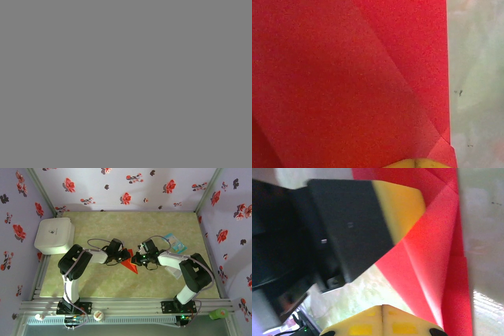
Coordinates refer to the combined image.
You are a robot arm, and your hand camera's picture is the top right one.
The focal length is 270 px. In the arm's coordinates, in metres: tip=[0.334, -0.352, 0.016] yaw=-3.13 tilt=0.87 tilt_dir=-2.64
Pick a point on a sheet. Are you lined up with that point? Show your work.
Sheet: pixel (377, 126)
Where the gripper would land, going straight down: (415, 155)
Gap right in the image ≈ -0.018 m
Gap up in the image ≈ 0.015 m
Image right, in the arm's axes = (cos(yaw), sin(yaw)) = (cos(-3.13), sin(-3.13)) = (-1.000, -0.012)
Image up, in the arm's axes = (-sin(yaw), cos(yaw)) = (0.012, -1.000)
Move = gap right · image right + gap up · image up = -0.018 · (-1.000, -0.012) + 0.015 · (0.012, -1.000) = (0.018, -0.015) m
Goal = tip + move = (0.334, -0.352) + (0.018, -0.015) = (0.352, -0.367) m
Distance to move = √(0.018² + (-0.015)²) = 0.023 m
Lined up (within 0.02 m)? 0.023 ≥ 0.02, so no
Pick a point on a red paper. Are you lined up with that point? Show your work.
Red paper: pixel (295, 99)
Where the gripper would land, going straight down: (415, 155)
Gap right in the image ≈ -0.040 m
Gap up in the image ≈ 0.026 m
Image right, in the arm's axes = (cos(yaw), sin(yaw)) = (cos(-3.13), sin(-3.13)) = (-1.000, -0.012)
Image up, in the arm's axes = (-sin(yaw), cos(yaw)) = (0.012, -1.000)
Move = gap right · image right + gap up · image up = -0.040 · (-1.000, -0.012) + 0.026 · (0.012, -1.000) = (0.040, -0.026) m
Goal = tip + move = (0.334, -0.352) + (0.040, -0.026) = (0.374, -0.378) m
Distance to move = √(0.040² + (-0.026)²) = 0.048 m
Lined up (within 0.02 m)? 0.048 ≥ 0.02, so no
